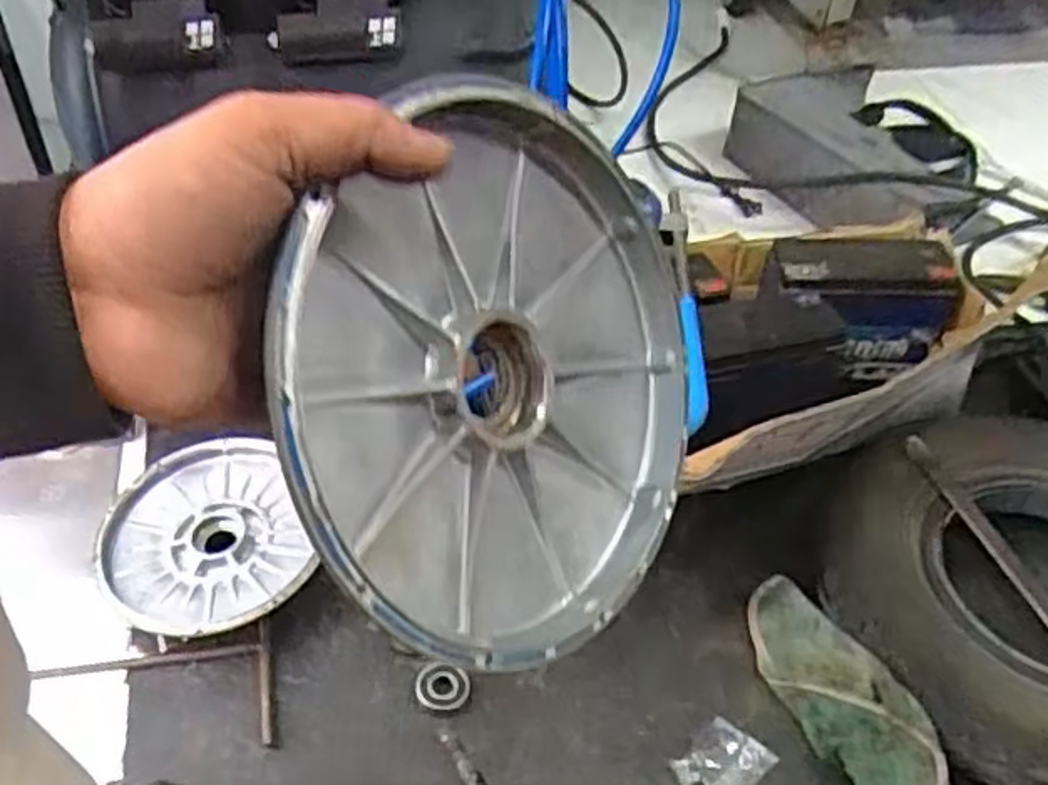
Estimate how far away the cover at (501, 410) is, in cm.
38.8
